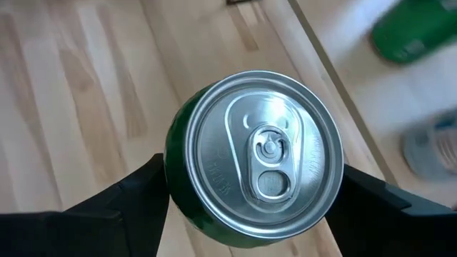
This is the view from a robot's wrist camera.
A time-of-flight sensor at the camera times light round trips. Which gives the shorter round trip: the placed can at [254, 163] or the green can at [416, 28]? The placed can
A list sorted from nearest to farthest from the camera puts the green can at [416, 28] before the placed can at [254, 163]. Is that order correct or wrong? Wrong
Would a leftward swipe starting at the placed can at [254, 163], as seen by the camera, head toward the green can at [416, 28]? No
